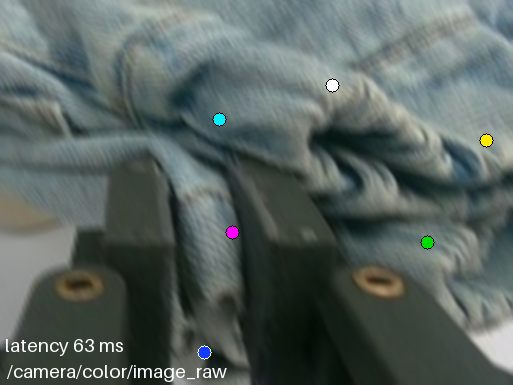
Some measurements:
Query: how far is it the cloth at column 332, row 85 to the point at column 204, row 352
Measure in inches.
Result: 2.1
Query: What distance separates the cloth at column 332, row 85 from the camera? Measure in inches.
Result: 4.0
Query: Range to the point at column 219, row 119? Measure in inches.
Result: 4.1
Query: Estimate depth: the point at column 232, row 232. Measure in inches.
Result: 3.8
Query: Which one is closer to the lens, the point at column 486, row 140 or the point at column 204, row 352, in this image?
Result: point at column 204, row 352
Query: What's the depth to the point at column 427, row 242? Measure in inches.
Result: 4.9
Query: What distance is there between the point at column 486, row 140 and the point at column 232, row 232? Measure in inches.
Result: 2.4
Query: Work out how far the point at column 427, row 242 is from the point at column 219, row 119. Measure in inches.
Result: 2.1
